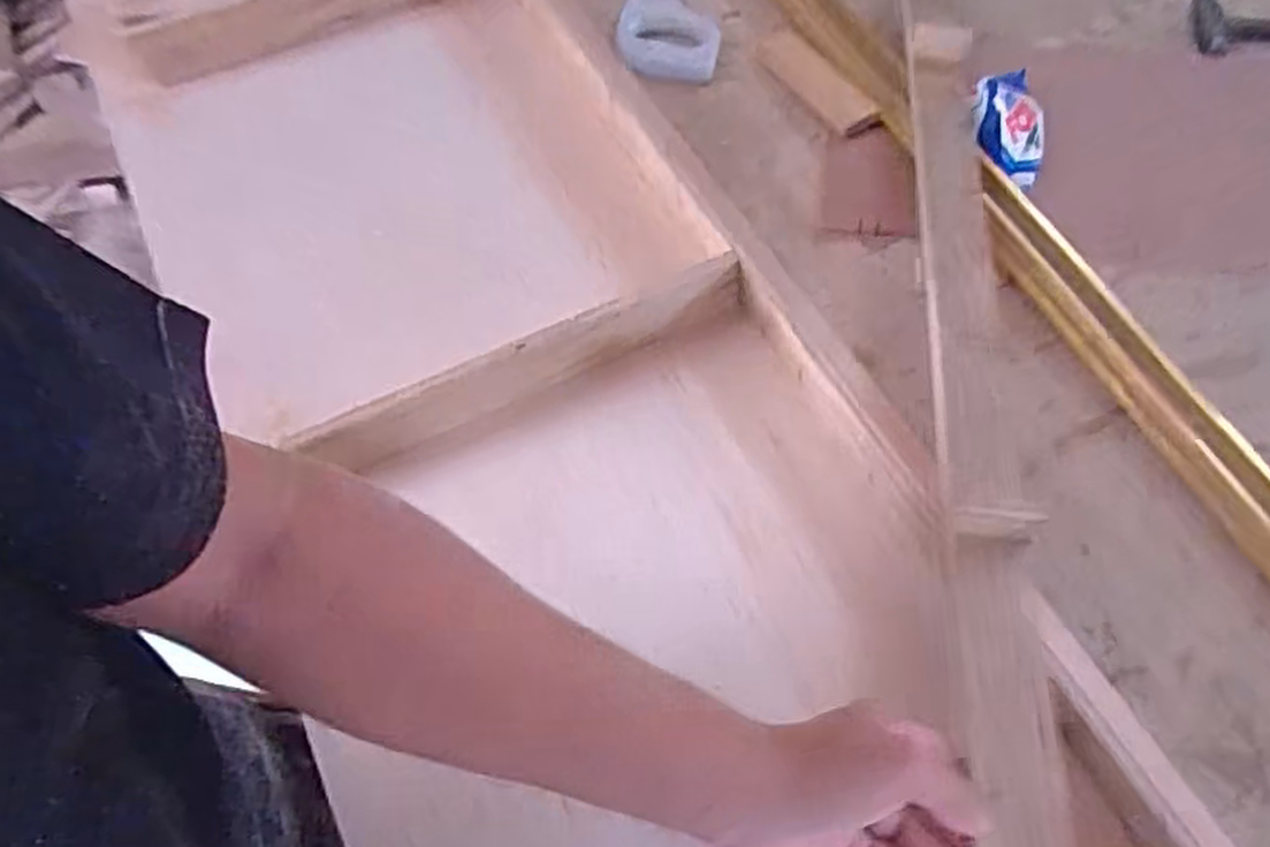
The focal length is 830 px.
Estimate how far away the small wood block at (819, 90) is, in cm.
84.0
